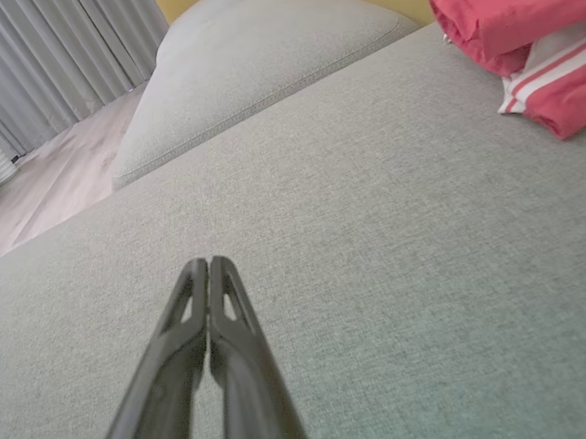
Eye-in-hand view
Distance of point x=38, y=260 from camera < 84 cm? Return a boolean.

true

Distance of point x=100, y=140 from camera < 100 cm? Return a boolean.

false

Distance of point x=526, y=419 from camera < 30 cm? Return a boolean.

true

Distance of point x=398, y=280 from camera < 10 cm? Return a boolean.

false

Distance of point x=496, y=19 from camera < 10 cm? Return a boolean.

false

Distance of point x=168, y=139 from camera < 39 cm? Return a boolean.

false

